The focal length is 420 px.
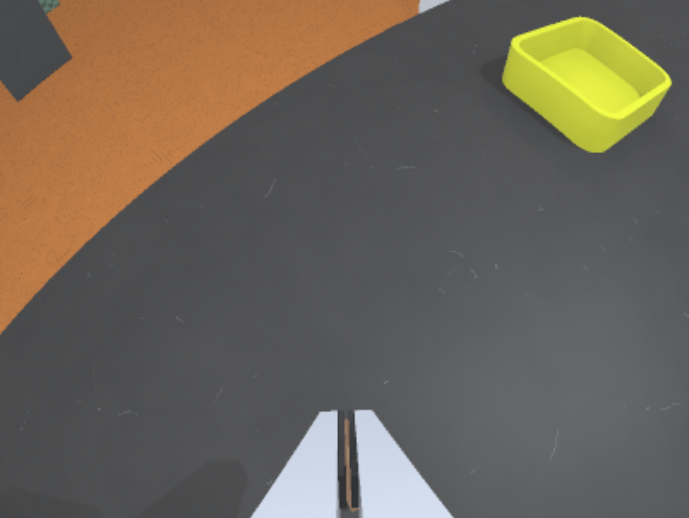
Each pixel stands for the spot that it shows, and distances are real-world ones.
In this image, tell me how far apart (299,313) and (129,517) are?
15.3 centimetres

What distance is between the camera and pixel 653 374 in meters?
0.196

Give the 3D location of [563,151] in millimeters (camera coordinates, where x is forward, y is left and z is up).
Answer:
(275, -160, 83)

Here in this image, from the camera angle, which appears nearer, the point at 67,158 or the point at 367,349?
the point at 367,349

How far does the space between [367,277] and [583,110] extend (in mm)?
197

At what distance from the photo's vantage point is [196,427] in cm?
20.1

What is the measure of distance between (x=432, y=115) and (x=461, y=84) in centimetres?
4.9

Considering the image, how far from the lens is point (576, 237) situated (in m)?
0.241

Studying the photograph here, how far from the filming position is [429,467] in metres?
0.185

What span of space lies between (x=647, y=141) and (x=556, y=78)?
107 millimetres

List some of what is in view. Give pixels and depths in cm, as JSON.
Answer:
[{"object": "tray", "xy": [590, 72], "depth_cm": 31.8}]

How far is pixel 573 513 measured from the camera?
0.165m

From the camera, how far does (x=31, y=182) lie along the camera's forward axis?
121.1 centimetres

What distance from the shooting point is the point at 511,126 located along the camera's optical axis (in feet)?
0.943

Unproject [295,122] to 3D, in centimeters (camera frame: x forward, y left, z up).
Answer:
(29.8, 3.6, 10.2)

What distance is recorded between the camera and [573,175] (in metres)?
0.264
